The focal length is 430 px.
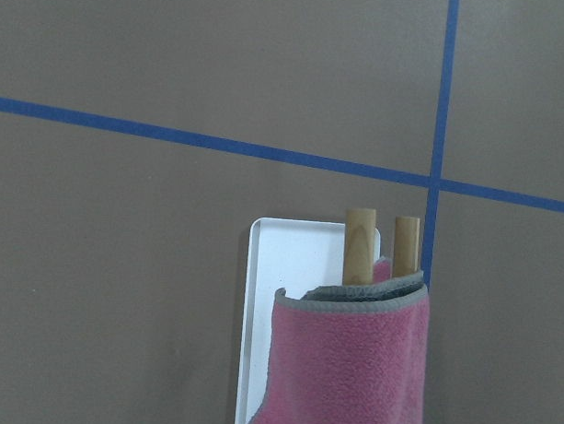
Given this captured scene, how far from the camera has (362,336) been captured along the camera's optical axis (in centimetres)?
20.0

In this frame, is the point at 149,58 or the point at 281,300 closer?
the point at 281,300

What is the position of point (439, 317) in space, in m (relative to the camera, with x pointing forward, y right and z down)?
(0.365, 0.134, 0.090)

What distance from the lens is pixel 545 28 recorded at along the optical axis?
40.5cm

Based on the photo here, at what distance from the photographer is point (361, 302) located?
20.3 centimetres

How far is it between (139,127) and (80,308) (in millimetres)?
138

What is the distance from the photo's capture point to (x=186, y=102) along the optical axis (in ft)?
1.077

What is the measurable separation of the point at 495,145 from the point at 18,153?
387 mm

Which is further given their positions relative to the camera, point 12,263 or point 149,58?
point 149,58

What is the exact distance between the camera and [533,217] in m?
0.389

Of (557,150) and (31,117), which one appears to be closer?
(31,117)

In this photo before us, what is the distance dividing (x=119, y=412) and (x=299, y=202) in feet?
0.670

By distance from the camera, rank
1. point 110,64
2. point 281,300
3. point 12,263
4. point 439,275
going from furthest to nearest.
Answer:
point 439,275
point 110,64
point 12,263
point 281,300

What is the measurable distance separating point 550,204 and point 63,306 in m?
0.419

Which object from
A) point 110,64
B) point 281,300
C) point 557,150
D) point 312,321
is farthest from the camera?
point 557,150

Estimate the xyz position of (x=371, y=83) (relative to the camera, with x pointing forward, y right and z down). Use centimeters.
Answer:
(36.3, 7.5, -10.8)

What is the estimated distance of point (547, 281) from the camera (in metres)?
0.389

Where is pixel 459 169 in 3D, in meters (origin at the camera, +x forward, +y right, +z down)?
(0.376, 0.155, -0.037)

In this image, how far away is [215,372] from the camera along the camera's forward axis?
0.321m

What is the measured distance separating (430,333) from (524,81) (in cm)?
24.6

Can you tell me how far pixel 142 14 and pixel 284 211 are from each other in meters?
0.185

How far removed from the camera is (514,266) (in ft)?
1.255

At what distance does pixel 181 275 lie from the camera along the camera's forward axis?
1.050 feet
